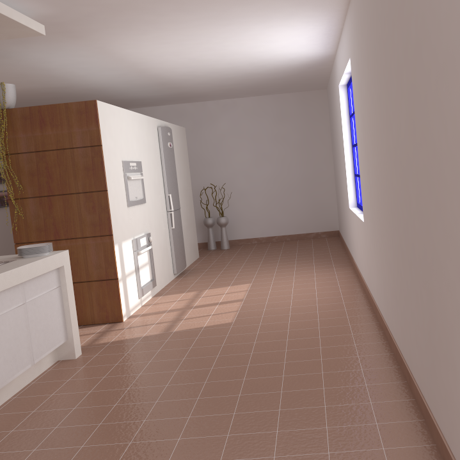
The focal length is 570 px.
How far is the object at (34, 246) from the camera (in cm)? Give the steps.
Endpoints: (17, 249), (52, 245)
Physical size ~ 25.3 cm
Apparent size = sqrt((52 - 17)**2 + (249 - 245)**2) = 35 px
Distance from the camera = focal length * physical size / apparent size = 570 * 25.3 / 35 = 412.0 cm
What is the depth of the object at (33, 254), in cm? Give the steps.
Endpoints: (18, 255), (53, 251)
Physical size ~ 24.8 cm
Apparent size = sqrt((53 - 18)**2 + (255 - 251)**2) = 35 px
Distance from the camera = focal length * physical size / apparent size = 570 * 24.8 / 35 = 403.9 cm
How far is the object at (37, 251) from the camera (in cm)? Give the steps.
Endpoints: (17, 252), (52, 247)
Physical size ~ 25.5 cm
Apparent size = sqrt((52 - 17)**2 + (252 - 247)**2) = 35 px
Distance from the camera = focal length * physical size / apparent size = 570 * 25.5 / 35 = 415.3 cm
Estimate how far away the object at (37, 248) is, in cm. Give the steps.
Endpoints: (17, 250), (52, 247)
Physical size ~ 25.3 cm
Apparent size = sqrt((52 - 17)**2 + (250 - 247)**2) = 35 px
Distance from the camera = focal length * physical size / apparent size = 570 * 25.3 / 35 = 412.0 cm
